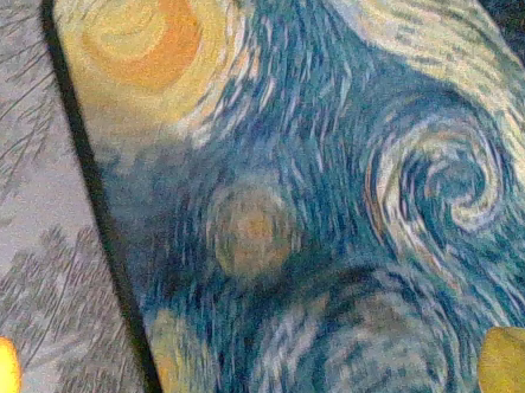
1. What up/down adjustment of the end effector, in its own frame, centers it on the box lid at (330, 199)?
Move 25mm up.
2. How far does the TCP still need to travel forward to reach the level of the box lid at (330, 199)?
Roughly 21mm.
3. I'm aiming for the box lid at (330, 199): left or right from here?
Easy: right.
